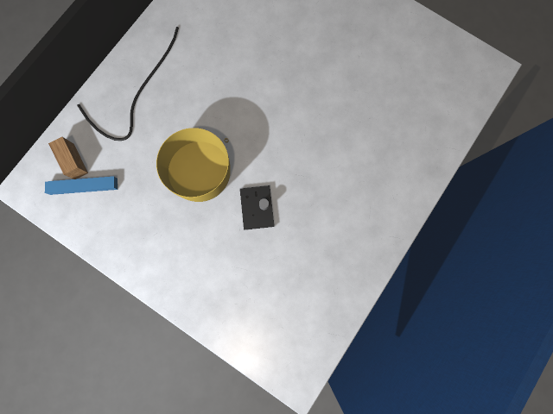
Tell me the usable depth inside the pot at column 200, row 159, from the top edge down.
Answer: 7.3 cm.
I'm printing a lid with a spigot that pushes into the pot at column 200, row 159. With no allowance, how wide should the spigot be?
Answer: 14.8 cm.
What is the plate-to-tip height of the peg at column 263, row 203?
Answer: 2.4 cm.
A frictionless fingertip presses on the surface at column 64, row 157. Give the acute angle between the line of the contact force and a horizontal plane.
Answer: 90 deg.
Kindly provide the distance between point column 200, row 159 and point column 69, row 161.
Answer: 27.8 cm.
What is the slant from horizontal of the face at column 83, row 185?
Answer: 1 deg.
